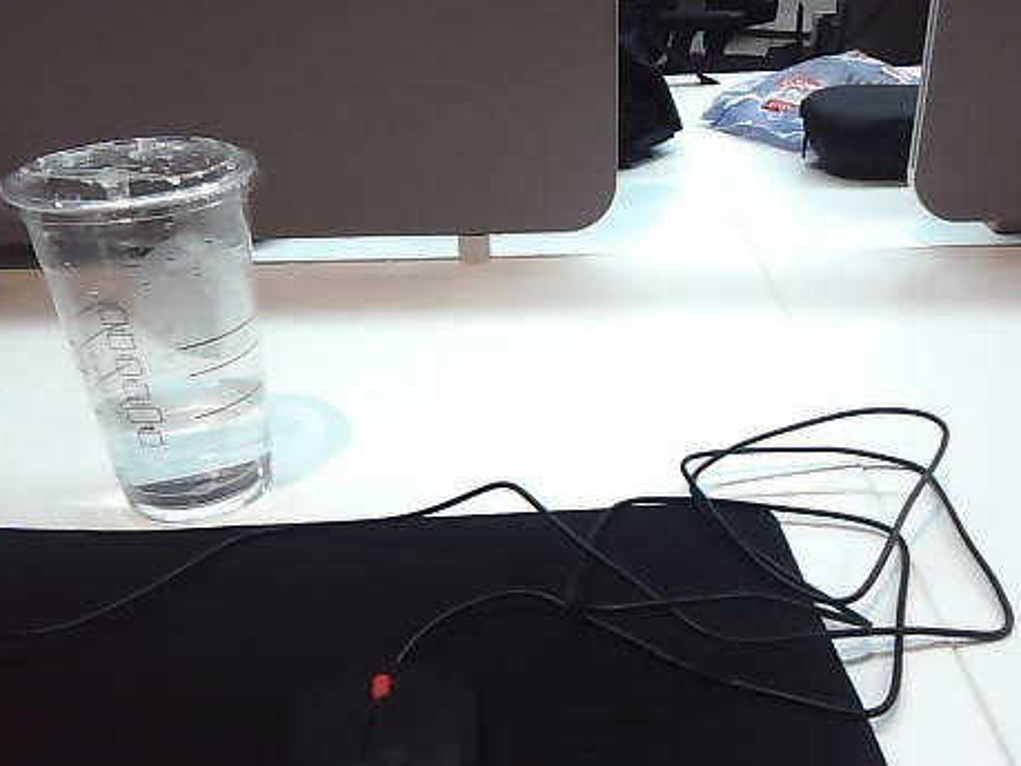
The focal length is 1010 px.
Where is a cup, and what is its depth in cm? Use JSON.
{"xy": [134, 221], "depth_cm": 36.4}
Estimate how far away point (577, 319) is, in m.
0.62
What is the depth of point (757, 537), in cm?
39.9
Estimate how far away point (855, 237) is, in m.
0.72
